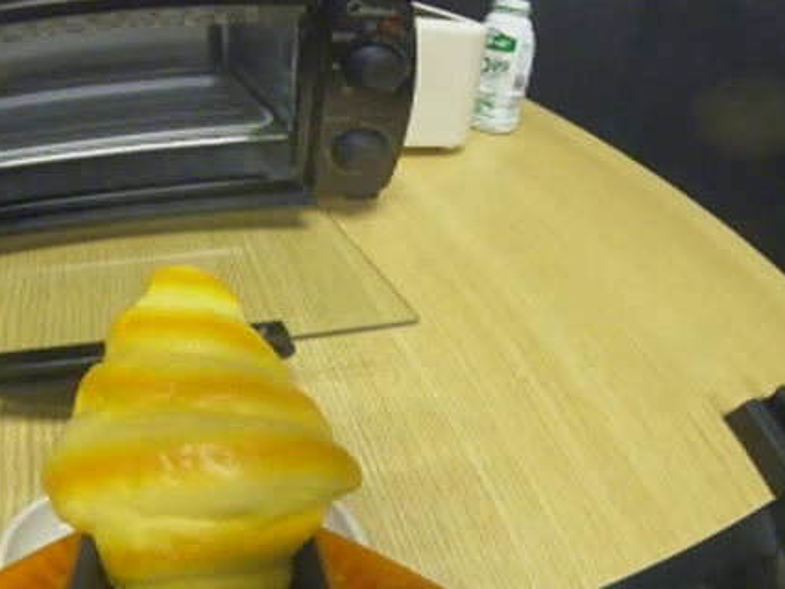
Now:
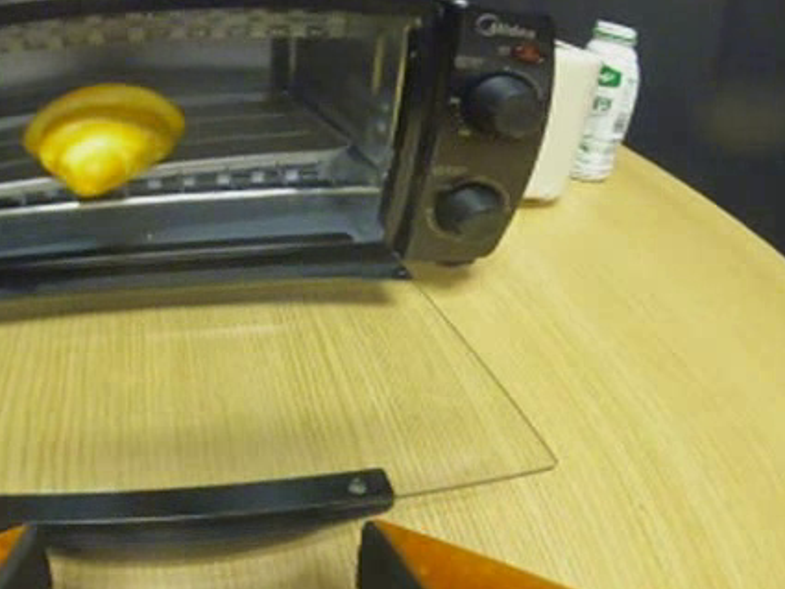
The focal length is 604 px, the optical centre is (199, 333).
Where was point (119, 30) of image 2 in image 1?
[77, 25]
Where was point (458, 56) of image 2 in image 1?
[335, 32]
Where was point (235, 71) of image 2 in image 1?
[177, 51]
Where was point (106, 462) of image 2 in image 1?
hidden
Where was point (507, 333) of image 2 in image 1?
[403, 249]
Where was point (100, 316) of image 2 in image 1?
[72, 249]
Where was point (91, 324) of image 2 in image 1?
[65, 254]
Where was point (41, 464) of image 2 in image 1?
hidden
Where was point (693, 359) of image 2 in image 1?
[578, 270]
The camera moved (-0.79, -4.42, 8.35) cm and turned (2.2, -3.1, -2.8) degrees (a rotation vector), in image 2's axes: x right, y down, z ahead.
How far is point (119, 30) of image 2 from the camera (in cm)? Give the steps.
Same point in image 1: (77, 25)
Lens distortion: too large to triangulate
Depth by eye ≈ 22.7 cm
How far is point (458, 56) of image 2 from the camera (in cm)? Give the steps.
Same point in image 1: (335, 32)
Lens distortion: too large to triangulate
Depth by eye ≈ 22.4 cm
